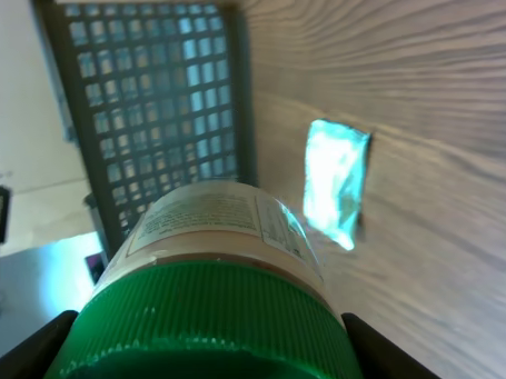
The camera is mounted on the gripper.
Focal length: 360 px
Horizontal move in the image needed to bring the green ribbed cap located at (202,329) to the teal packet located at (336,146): right.
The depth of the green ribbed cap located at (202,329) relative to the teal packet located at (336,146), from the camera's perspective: closer.
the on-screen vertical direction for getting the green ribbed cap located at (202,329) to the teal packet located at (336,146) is up
